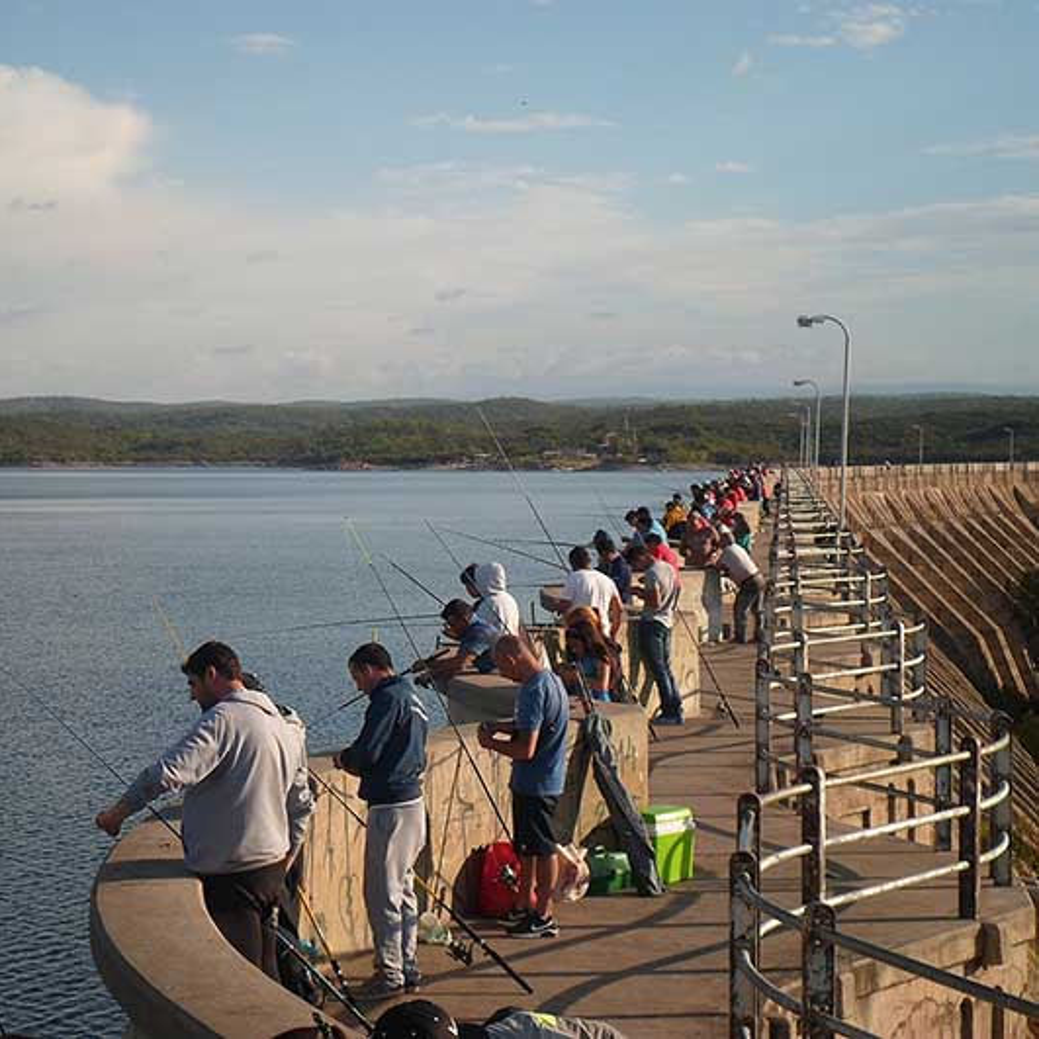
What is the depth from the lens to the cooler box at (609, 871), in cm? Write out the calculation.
Opposite edges: (602, 847), (602, 895)
Real size across the line of sight ≈ 27.2 cm
Size in pixels = 895 - 847 = 48 px
Focal length ≈ 1670 px
Depth = focal length · real size / size in pixels = 1670 · 27.2 / 48 = 946.3 cm
